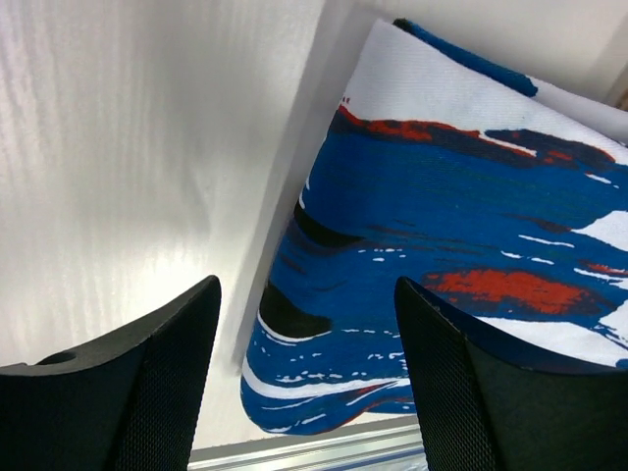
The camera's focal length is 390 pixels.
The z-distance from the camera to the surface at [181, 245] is 0.161 m.
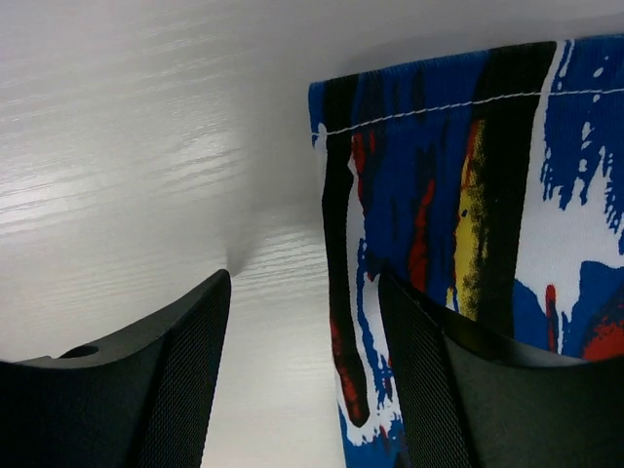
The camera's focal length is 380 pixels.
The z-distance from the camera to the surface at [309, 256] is 0.146 m.
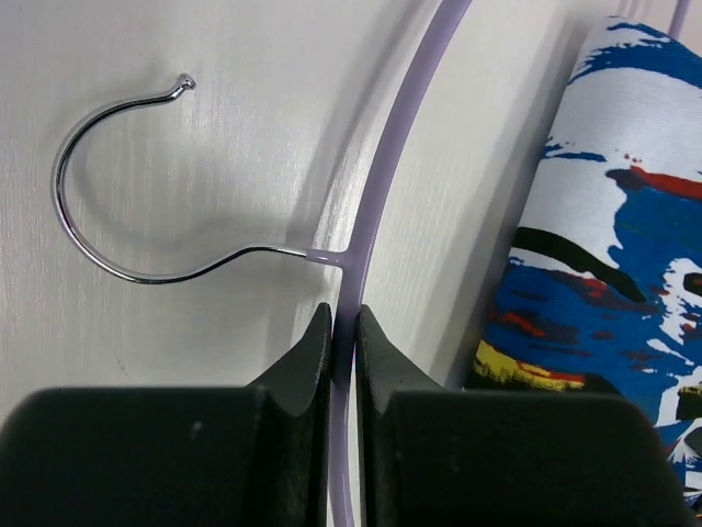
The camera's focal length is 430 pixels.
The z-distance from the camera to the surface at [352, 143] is 0.145 m.
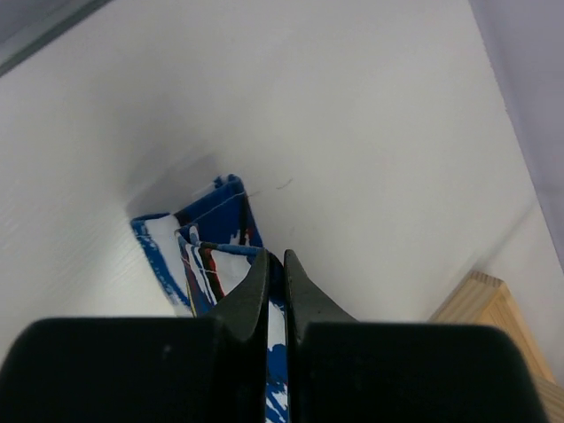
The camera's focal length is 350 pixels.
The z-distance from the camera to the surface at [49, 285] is 0.293 m.
